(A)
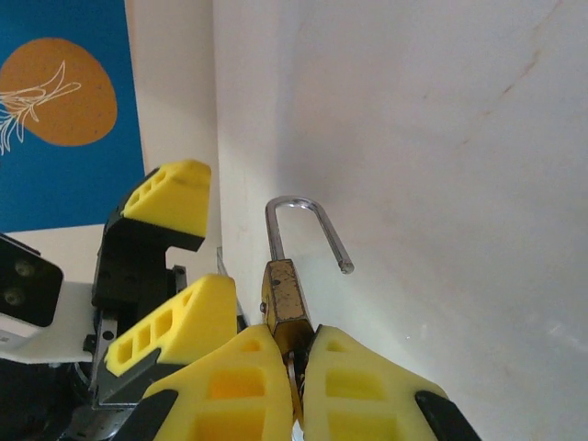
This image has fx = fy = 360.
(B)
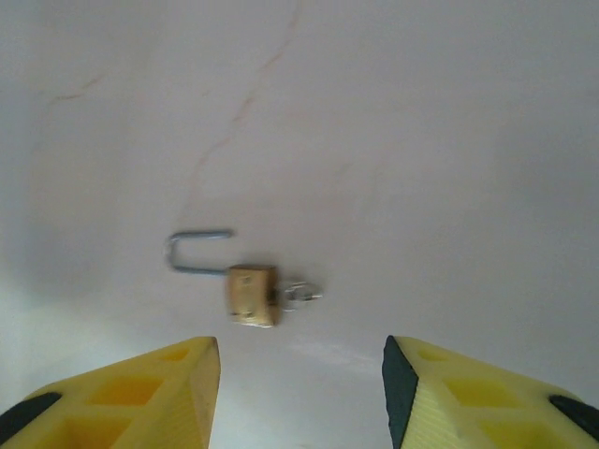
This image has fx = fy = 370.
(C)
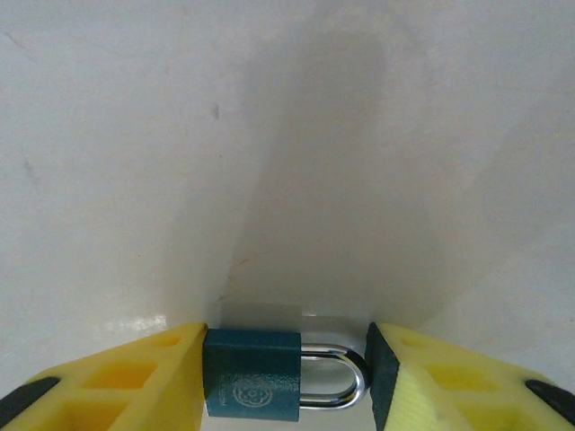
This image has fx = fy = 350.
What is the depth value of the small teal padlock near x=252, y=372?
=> ~3.4 inches
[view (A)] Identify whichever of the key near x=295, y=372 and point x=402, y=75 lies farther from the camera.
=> Point x=402, y=75
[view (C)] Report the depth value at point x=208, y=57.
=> ~2.9 inches
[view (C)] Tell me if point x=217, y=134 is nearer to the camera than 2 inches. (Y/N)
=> N
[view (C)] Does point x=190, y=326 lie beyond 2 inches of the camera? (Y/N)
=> Y
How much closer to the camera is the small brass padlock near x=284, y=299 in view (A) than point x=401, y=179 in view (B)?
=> 2.2 inches
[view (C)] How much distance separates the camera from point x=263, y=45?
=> ~2.8 inches
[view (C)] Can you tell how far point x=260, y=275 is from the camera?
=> ~3.5 inches
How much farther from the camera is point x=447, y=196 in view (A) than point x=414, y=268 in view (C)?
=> 2.0 inches
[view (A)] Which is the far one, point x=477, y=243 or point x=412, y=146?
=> Point x=412, y=146
